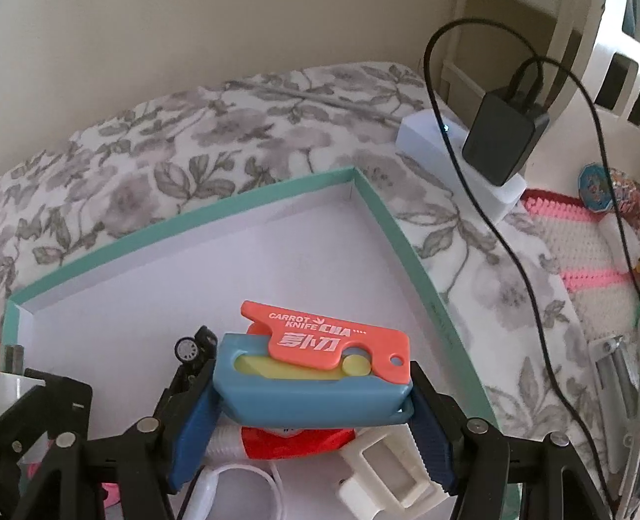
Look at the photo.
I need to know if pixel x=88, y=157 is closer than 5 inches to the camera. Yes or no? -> No
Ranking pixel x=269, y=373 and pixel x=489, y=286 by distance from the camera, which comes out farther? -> Pixel x=489, y=286
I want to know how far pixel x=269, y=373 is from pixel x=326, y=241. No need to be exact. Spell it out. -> Five inches
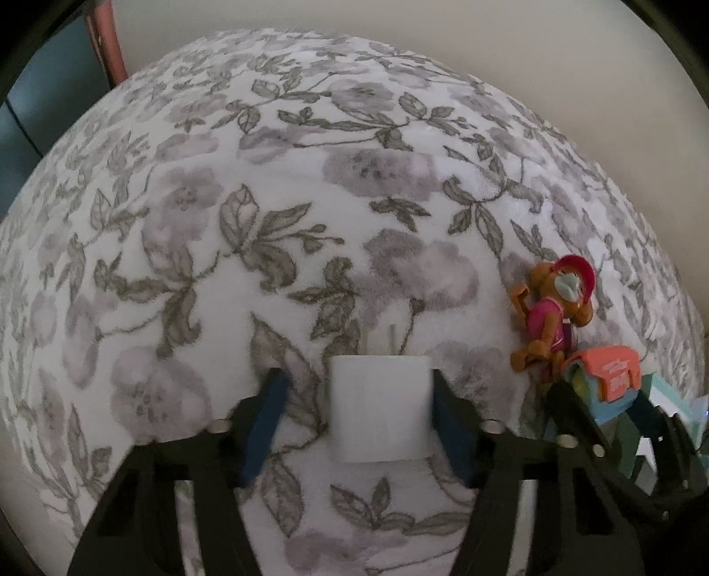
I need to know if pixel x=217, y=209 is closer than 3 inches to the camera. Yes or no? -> No
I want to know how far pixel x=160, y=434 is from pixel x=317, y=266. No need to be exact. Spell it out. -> Five inches
